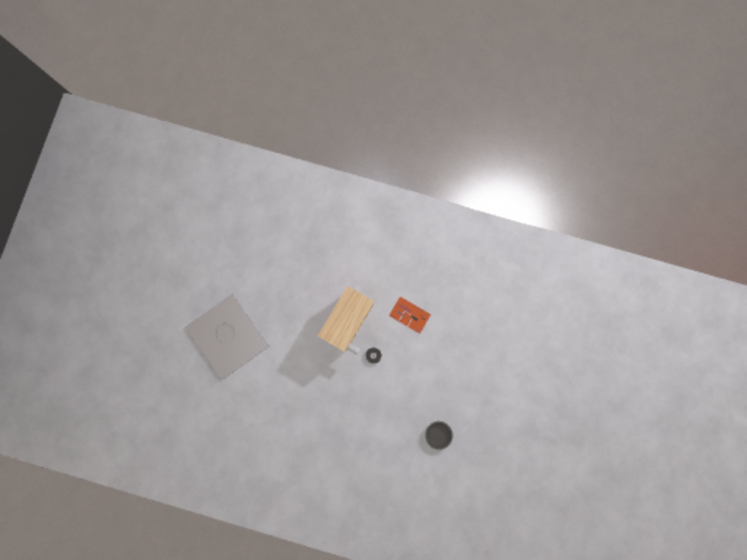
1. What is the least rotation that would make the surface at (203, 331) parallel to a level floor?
0 degrees
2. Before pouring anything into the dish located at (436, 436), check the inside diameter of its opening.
5.5 cm
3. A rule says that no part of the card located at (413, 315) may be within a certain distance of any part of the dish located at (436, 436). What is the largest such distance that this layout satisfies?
20.3 cm
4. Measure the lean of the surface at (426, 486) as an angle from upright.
90 degrees
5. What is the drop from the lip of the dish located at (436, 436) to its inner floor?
1.6 cm
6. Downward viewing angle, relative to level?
83 degrees
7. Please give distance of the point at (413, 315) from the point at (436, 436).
28.3 cm
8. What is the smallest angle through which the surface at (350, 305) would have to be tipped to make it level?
0 degrees
